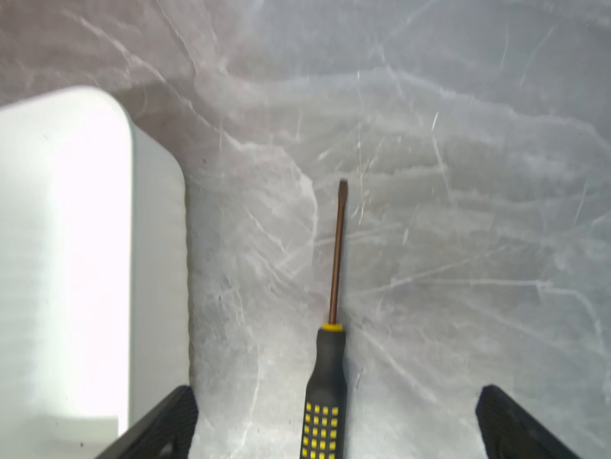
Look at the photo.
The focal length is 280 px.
[request] how far to strafe and how far to raise or lower to aim at the screwdriver at (321, 436)
1) 1.2 cm to the left and 8.6 cm up
2) 1.2 cm to the left and 8.6 cm down
[reply] 2)
[request] How much does the wrist need to advance for the fingertips to be even with the screwdriver at (321, 436)?
1) 6.5 cm
2) 10.8 cm
3) 3.9 cm
4) 17.9 cm
[reply] 3)
